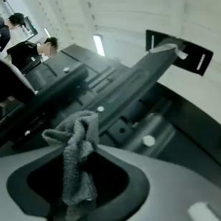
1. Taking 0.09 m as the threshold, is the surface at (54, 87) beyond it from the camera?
yes
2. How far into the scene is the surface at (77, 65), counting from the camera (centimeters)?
23.3 cm
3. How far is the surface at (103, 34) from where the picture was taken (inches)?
78.8 in
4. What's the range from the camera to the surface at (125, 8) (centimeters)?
121.1 cm
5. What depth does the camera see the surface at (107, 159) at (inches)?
3.4 in
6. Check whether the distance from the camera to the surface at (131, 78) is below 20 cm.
no
